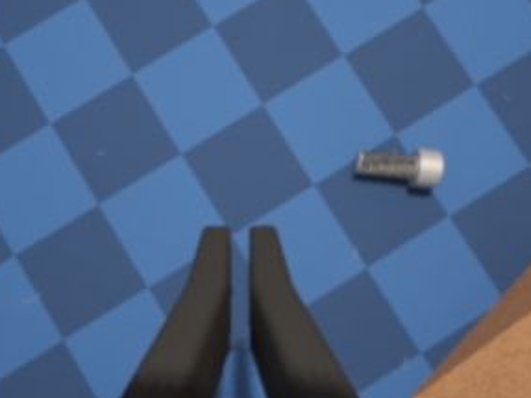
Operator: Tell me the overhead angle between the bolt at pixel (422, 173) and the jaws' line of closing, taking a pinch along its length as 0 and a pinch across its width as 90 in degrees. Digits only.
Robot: 6
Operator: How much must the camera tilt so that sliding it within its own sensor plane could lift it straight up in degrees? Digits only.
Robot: 83
